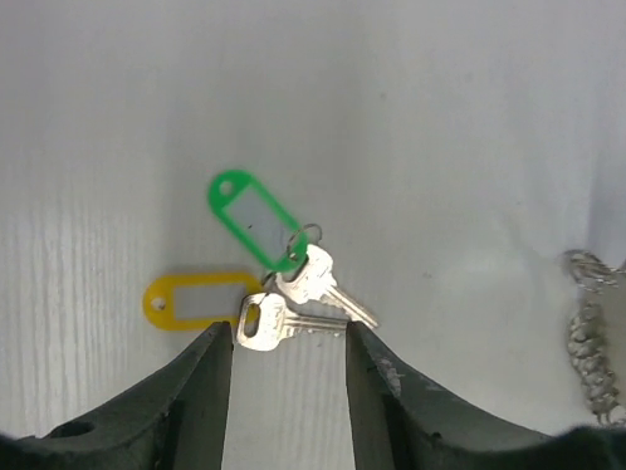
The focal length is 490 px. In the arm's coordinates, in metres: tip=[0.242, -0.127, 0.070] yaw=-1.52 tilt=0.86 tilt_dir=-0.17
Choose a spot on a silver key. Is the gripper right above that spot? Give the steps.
Silver key: at (279, 323)
Where the gripper would land: (254, 310)
Offset right in the image ~ 0.011 m
Offset up in the image ~ -0.006 m
Image right, in the arm's axes = (cos(yaw), sin(yaw)) = (cos(-1.52), sin(-1.52)) = (0.051, -0.999)
Image up, in the arm's axes = (-sin(yaw), cos(yaw)) = (0.999, 0.051)
Move = offset right * image right + offset up * image up = 0.011 * (0.051, -0.999) + (-0.006) * (0.999, 0.051) = (-0.005, -0.011) m
Target = tip + move = (0.242, -0.127) + (-0.005, -0.011) = (0.237, -0.138) m
Distance to move = sqrt((-0.005)**2 + (-0.011)**2) = 0.012 m
Lined up (within 0.02 m)? 0.012 < 0.02, so yes
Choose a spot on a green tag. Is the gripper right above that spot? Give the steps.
Green tag: at (240, 201)
Where the gripper would land: (254, 310)
Offset right in the image ~ -0.005 m
Offset up in the image ~ 0.044 m
Image right, in the arm's axes = (cos(yaw), sin(yaw)) = (cos(-1.52), sin(-1.52)) = (0.051, -0.999)
Image up, in the arm's axes = (-sin(yaw), cos(yaw)) = (0.999, 0.051)
Move = offset right * image right + offset up * image up = -0.005 * (0.051, -0.999) + 0.044 * (0.999, 0.051) = (0.044, 0.007) m
Target = tip + move = (0.242, -0.127) + (0.044, 0.007) = (0.286, -0.120) m
Distance to move = sqrt(0.044**2 + 0.007**2) = 0.045 m
Lined up (within 0.02 m)? 0.045 >= 0.02, so no
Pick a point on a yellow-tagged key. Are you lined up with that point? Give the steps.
Yellow-tagged key: at (181, 302)
Where the gripper would land: (254, 310)
Offset right in the image ~ -0.029 m
Offset up in the image ~ 0.004 m
Image right, in the arm's axes = (cos(yaw), sin(yaw)) = (cos(-1.52), sin(-1.52)) = (0.051, -0.999)
Image up, in the arm's axes = (-sin(yaw), cos(yaw)) = (0.999, 0.051)
Move = offset right * image right + offset up * image up = -0.029 * (0.051, -0.999) + 0.004 * (0.999, 0.051) = (0.003, 0.029) m
Target = tip + move = (0.242, -0.127) + (0.003, 0.029) = (0.245, -0.098) m
Distance to move = sqrt(0.003**2 + 0.029**2) = 0.029 m
Lined up (within 0.02 m)? 0.029 >= 0.02, so no
